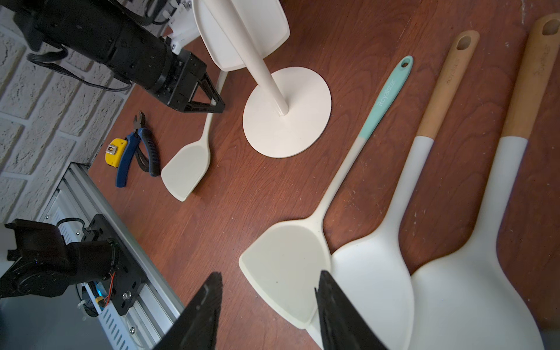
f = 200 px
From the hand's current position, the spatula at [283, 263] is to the right.
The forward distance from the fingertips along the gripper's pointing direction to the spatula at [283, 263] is 97 millimetres.
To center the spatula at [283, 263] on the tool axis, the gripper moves 13 millimetres to the right and 101 millimetres down.
